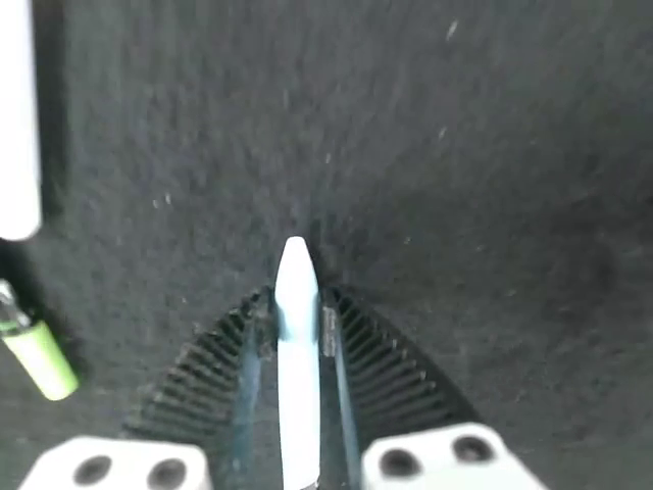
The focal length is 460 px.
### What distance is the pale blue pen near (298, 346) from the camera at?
Around 129 mm.

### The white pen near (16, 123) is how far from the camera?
Around 106 mm.

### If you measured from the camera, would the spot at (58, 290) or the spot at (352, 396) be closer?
The spot at (352, 396).

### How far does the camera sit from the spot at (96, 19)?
Around 100 mm.

